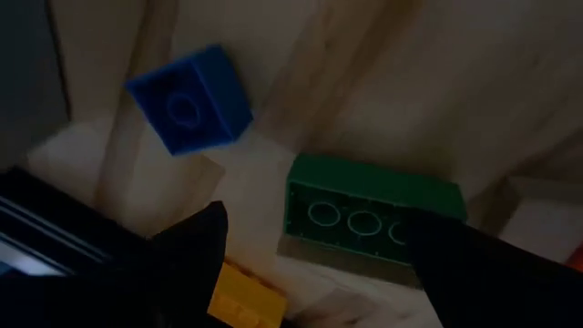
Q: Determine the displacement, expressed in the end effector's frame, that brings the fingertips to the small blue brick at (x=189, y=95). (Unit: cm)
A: It's 4.6 centimetres to the left, 4.4 centimetres up and 0.6 centimetres forward in the gripper's frame.
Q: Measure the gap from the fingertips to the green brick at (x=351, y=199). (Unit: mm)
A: It's 15 millimetres.
